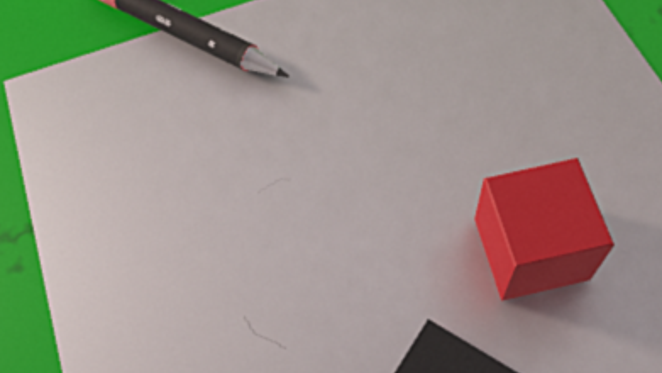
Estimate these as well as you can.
Seen from the camera, the pen @ (176,22) lies at a depth of 286 millimetres.
Of the spot at (95,272) and the cube @ (540,228), the more remote from the camera is the spot at (95,272).
In this photo, of the spot at (627,44) and the spot at (422,355), the one closer to the camera is the spot at (422,355).
Of the spot at (508,306) and the spot at (292,144), the shallower in depth is the spot at (508,306).
Between the pen @ (176,22) and the spot at (627,44), the distance is 176 millimetres.
Taking depth into account, the spot at (498,275) and the spot at (508,333) are 19 millimetres apart.
Looking through the camera, the spot at (498,275) is about 229 millimetres away.
Measured point to point, the spot at (422,355) and the spot at (292,144) are 92 millimetres apart.
